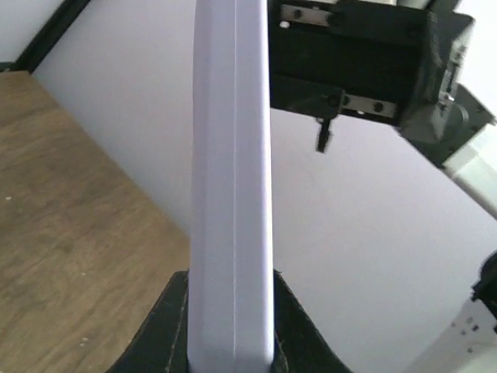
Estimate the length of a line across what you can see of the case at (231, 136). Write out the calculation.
True span ≈ 1.2 cm
Endpoints: (193, 136), (269, 136)
Span in the image = 269 - 193 = 76 px
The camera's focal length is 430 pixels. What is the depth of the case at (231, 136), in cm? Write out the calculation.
Distance from the camera = focal length × true span / span in the image = 430 × 1.2 / 76 = 6.8 cm
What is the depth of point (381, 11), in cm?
23.1
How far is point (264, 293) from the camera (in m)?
0.062
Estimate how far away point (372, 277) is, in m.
0.800
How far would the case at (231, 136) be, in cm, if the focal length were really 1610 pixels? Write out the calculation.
Distance from the camera = focal length × true span / span in the image = 1610 × 1.2 / 76 = 25.4 cm
